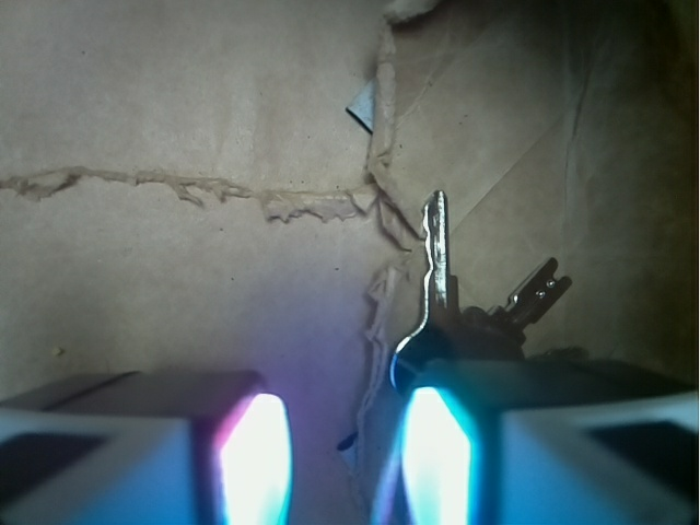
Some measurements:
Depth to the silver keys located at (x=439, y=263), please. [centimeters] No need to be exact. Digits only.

9

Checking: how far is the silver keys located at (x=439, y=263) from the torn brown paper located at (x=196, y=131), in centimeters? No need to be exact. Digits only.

6

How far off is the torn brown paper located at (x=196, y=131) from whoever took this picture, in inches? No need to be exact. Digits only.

3

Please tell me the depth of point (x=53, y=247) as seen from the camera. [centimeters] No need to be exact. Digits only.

7

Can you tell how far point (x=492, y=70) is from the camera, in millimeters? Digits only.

84

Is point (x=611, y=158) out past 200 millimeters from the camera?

No.

